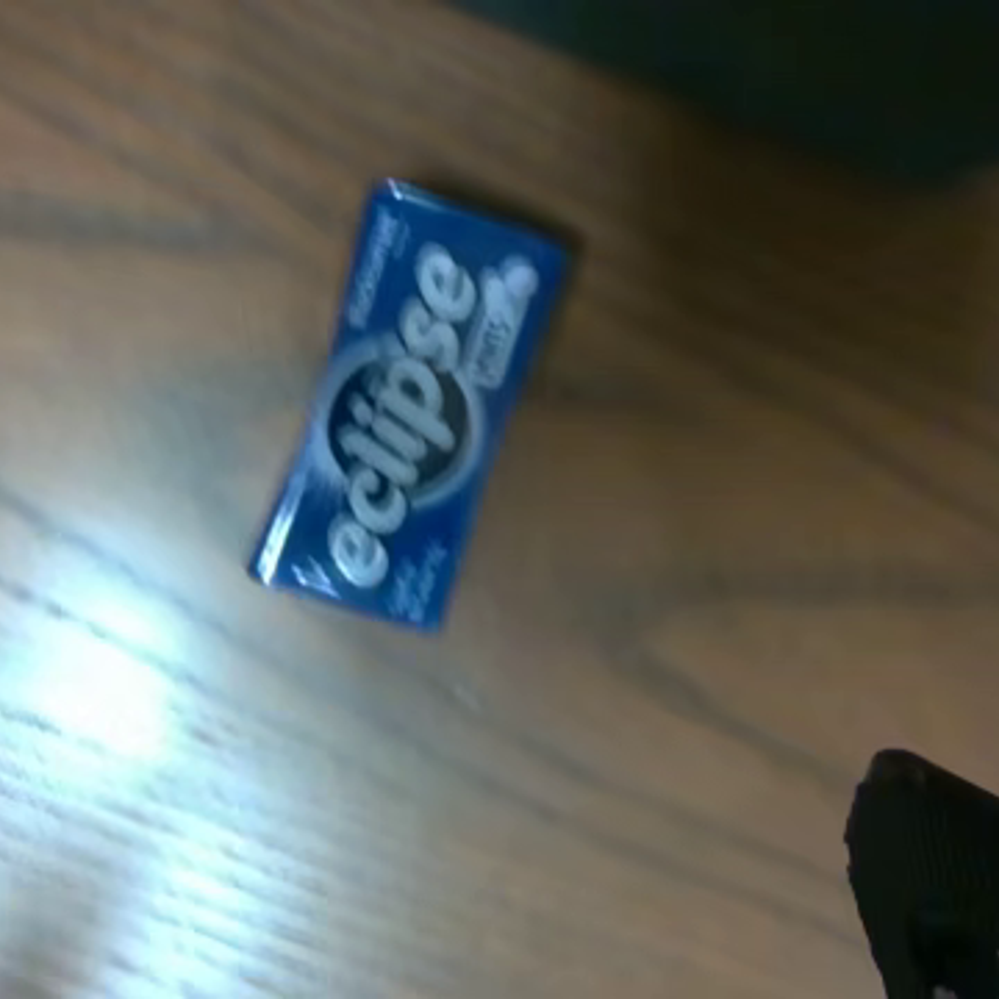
tool-frame up/down offset to the dark blue snack packet at 456,276 (centimeters; positive means up)	4.0
gripper approach offset of the dark blue snack packet at 456,276 (centimeters)	9.3
